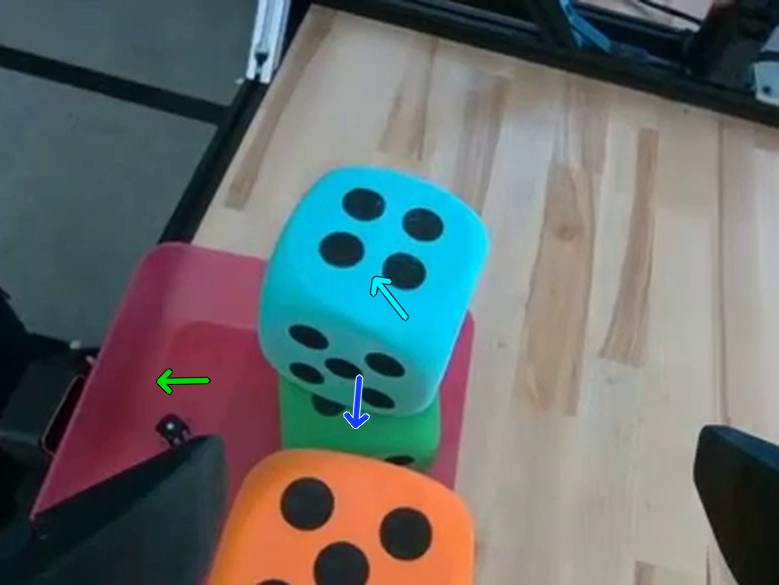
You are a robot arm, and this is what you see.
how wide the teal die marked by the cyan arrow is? 7.7 centimeters
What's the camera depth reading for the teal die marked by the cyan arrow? 24.9 centimeters
